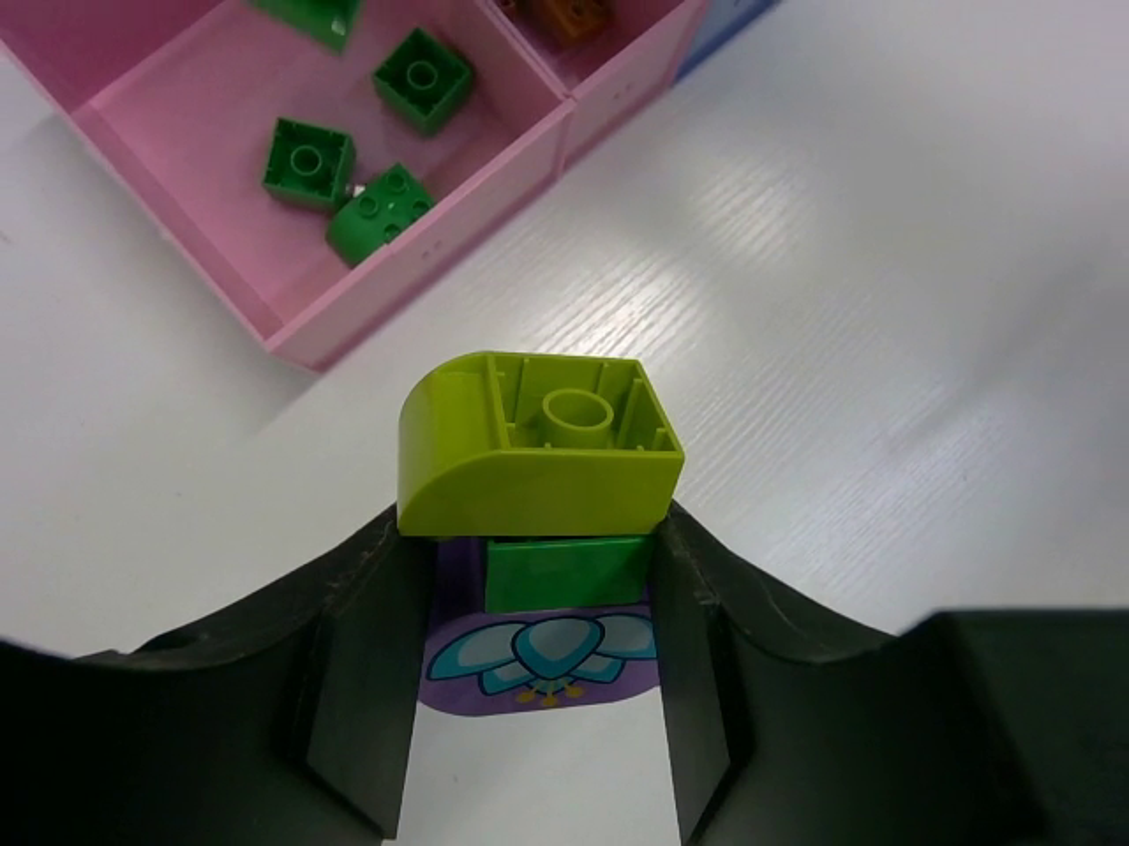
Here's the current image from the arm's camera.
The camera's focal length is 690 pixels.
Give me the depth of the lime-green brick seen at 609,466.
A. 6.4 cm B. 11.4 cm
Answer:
B.
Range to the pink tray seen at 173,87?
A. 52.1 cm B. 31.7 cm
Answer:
B.
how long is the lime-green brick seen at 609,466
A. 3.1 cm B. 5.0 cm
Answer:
B.
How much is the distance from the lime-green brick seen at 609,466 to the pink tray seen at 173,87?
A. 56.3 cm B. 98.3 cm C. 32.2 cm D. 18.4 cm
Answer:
C.
